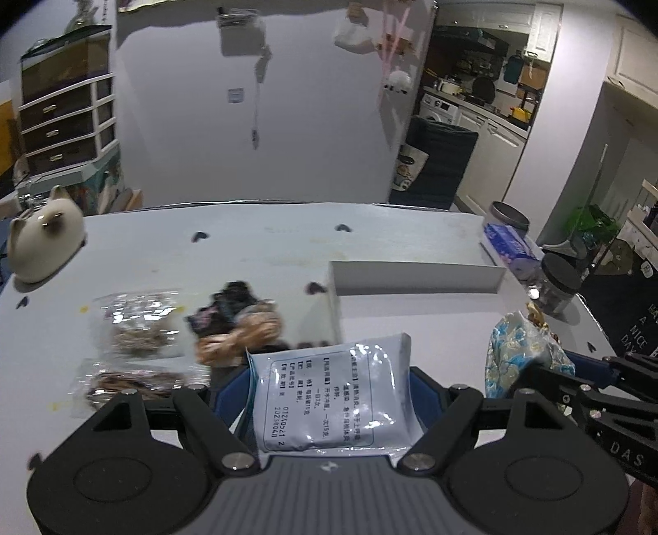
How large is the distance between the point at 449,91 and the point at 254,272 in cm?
293.8

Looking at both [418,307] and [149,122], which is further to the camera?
[149,122]

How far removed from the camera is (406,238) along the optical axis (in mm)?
568

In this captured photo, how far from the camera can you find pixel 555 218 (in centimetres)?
145.4

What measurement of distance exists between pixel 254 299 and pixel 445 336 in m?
0.260

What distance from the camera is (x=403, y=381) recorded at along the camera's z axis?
12.9 centimetres

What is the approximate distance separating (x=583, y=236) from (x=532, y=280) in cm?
144.8

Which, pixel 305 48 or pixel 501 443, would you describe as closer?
pixel 501 443

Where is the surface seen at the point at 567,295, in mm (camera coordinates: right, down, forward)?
(438, -9, 435)

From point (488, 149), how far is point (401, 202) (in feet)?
4.006

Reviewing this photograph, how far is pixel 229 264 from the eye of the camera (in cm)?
45.1

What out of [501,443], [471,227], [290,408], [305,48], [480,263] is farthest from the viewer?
[305,48]

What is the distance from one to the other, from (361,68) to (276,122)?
1.236ft

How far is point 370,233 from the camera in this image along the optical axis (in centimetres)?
56.0

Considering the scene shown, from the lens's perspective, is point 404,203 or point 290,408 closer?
point 290,408

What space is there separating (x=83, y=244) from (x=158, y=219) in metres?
0.163

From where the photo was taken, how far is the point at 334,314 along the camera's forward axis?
36.2 cm

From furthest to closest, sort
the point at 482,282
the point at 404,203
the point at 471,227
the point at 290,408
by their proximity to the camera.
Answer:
the point at 404,203 > the point at 471,227 > the point at 482,282 > the point at 290,408

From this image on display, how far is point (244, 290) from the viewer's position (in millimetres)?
346

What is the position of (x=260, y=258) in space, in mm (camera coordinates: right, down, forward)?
(-106, -66, 471)

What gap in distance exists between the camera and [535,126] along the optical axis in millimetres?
1392

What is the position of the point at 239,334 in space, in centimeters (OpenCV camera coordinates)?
(-9.0, 3.4, 29.9)

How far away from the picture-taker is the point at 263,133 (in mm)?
1016
